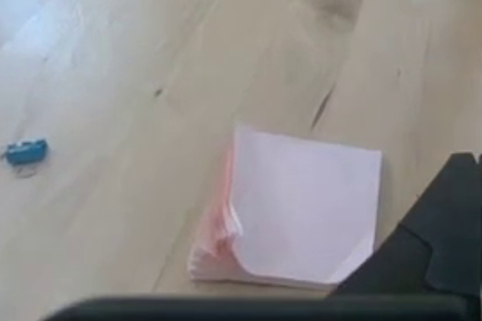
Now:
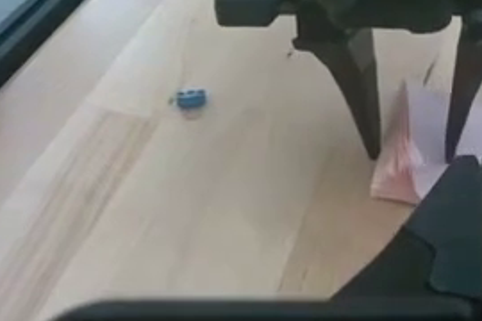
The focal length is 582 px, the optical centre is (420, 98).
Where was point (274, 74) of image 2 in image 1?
[136, 116]
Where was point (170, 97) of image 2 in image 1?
[1, 151]
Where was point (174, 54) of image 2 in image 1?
[14, 100]
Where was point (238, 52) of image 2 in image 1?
[95, 93]
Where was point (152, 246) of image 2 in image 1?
out of view
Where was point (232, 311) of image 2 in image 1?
on the gripper
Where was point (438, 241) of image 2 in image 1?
on the gripper
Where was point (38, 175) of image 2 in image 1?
out of view
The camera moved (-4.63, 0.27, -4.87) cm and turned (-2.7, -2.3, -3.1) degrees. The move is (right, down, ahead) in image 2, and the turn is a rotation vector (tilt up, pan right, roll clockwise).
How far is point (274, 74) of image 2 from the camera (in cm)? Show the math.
Match in image 1: (136, 116)
Lens distortion: small
Corrected for the turn = (136, 116) rotated by (2.7, 2.3, 3.1) degrees = (164, 74)
Disparity in x = 164 - 274 = -110 px
Pixels from centre = 164 - 420 = -256 px
Depth = (focal length * move right - pixels from centre * move ahead) / disparity = (582 * (-4.63) - (-256) * (-4.87)) / (-110) = (-2694.66 - 1246.72) / (-110) = -3941.38 / (-110) = 35.8 cm
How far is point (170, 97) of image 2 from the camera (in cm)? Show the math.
Match in image 1: (1, 151)
Lens distortion: too large to triangulate
Estimated depth ~ 33.1 cm
